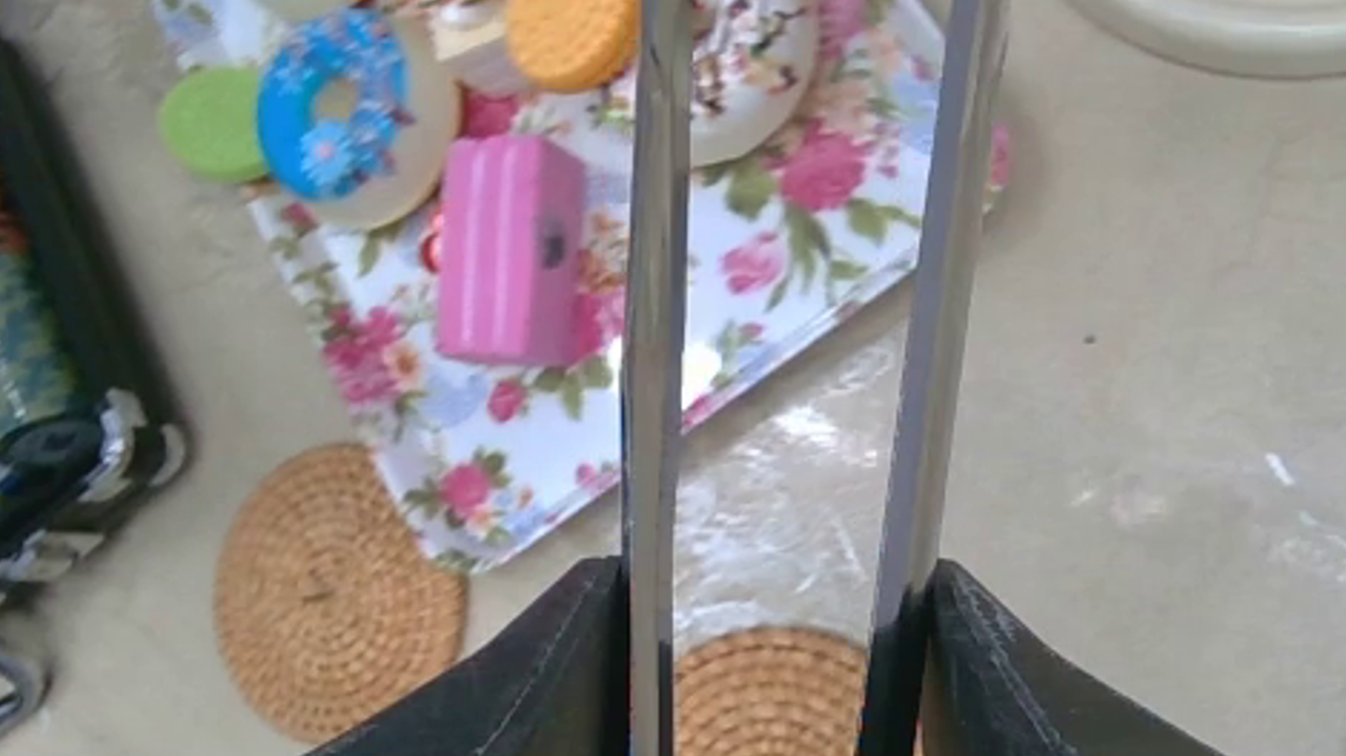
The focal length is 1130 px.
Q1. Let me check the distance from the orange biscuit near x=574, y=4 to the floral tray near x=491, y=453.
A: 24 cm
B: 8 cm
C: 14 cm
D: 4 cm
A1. C

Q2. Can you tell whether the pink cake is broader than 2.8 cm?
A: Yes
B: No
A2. A

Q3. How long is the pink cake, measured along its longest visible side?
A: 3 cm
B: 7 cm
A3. B

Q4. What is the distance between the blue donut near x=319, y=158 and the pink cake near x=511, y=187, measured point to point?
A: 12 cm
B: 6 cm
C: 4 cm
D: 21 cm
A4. B

